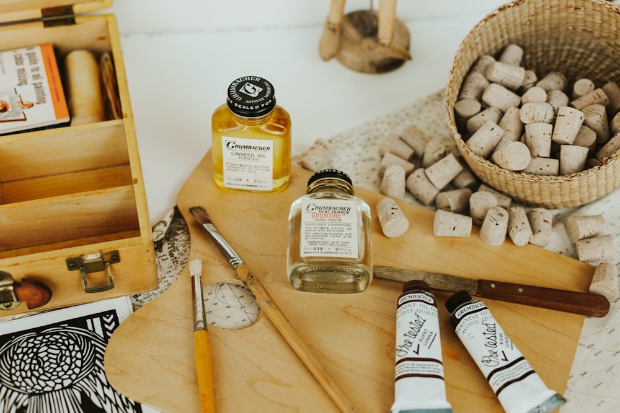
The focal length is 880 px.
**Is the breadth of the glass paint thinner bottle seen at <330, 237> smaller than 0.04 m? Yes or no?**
no

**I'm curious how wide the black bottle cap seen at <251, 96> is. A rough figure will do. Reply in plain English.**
About 0.04 m across.

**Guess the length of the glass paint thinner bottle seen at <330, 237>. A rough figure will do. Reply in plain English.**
Around 0.09 m long.

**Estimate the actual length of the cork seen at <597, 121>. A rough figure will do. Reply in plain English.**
It measures roughly 0.03 m.

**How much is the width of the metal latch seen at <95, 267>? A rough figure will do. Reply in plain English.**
I'd put it at 0.04 m.

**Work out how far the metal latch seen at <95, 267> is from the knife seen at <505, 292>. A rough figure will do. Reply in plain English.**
Roughly 0.31 m.

